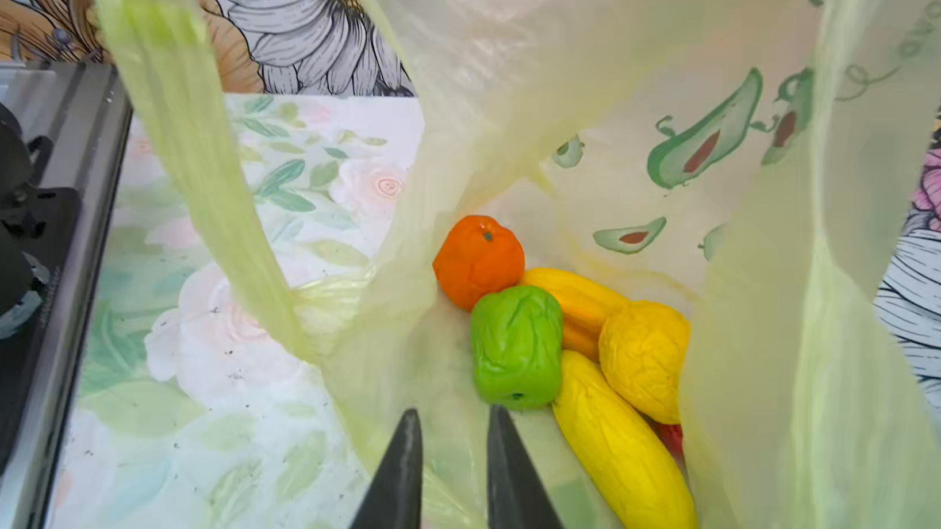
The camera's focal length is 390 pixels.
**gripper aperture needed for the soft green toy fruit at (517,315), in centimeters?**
6.0 cm

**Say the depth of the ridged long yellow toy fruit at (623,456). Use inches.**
9.2 in

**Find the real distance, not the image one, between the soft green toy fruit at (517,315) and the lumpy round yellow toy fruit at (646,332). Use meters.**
0.084 m

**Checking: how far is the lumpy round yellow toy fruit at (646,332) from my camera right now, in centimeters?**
25.1 cm

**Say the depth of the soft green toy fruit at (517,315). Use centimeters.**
26.7 cm

